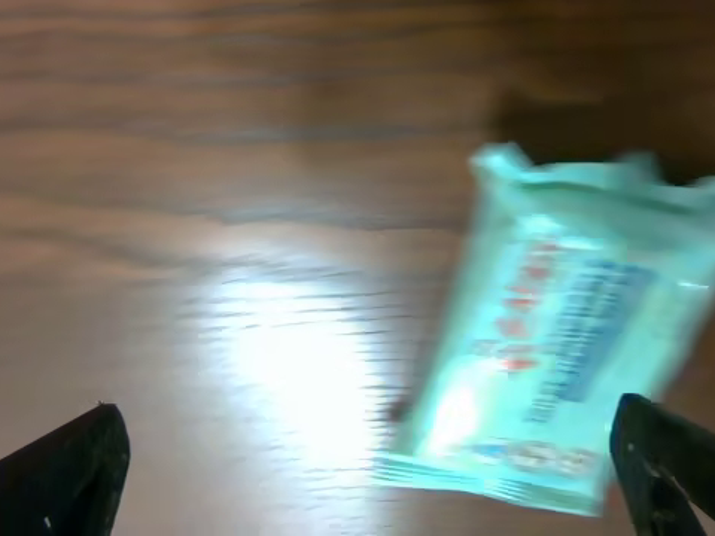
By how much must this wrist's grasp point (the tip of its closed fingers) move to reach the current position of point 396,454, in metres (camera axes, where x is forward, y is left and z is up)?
(0.092, -0.015, -0.038)

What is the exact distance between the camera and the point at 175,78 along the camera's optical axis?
0.477 ft

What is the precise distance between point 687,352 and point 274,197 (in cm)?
15.6

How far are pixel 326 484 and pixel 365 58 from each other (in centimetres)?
16.6

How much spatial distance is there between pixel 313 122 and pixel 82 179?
0.08 metres

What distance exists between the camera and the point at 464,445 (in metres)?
0.17

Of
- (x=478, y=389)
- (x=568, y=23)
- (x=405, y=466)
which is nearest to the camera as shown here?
(x=568, y=23)

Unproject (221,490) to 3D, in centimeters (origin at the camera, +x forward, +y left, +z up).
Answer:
(20.8, 5.9, -9.6)

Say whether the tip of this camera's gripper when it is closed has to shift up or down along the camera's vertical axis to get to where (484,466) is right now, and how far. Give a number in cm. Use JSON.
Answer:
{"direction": "down", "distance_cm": 3.7}

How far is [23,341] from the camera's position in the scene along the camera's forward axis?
0.18 meters

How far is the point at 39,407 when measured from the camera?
0.643ft

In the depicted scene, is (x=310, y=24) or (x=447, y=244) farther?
(x=447, y=244)

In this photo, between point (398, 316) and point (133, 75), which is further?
point (398, 316)

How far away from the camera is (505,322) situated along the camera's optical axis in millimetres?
149

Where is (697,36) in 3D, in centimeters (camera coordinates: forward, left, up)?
(13.4, -9.6, 6.5)

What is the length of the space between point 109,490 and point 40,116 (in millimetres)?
122

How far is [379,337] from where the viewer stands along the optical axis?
0.577 ft

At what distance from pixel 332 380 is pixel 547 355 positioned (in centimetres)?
7.8

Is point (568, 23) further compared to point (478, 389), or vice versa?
point (478, 389)

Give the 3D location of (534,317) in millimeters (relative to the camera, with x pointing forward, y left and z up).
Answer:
(147, -54, -15)

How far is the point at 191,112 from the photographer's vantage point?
149mm

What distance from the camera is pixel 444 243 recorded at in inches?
6.35

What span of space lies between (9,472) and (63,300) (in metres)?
0.13

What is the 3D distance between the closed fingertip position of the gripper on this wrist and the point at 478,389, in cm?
7.7

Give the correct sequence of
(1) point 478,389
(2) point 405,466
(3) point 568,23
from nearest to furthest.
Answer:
(3) point 568,23
(1) point 478,389
(2) point 405,466

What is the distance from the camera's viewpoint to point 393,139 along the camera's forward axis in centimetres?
14.9

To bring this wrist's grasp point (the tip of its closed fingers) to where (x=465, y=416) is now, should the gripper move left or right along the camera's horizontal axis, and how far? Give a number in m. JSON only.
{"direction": "right", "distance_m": 0.037}
